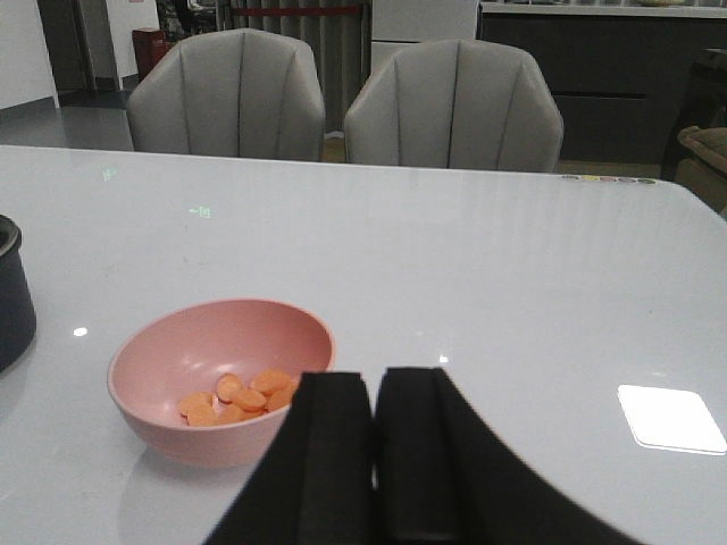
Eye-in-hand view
Let me know the depth of the spot at pixel (x=439, y=86). No need to be exact.
About 1336 millimetres from the camera.
distance from camera to the spot at pixel (x=376, y=492)? No need to be exact.
Its depth is about 89 millimetres.
Checking: how far is the spot at pixel (x=474, y=336) from my camera right now? No need to be exact.
Approximately 479 millimetres.
What's the camera depth reading for the spot at pixel (x=266, y=508)? No need to be exact.
Around 75 millimetres.
What's the difference between how far the spot at pixel (x=140, y=114) is and how far the spot at pixel (x=186, y=235) is from the camera? No need to be exact.
The spot at pixel (x=140, y=114) is 682 millimetres farther back.
Check: the spot at pixel (x=489, y=147) nearer than 790 millimetres to camera?
no
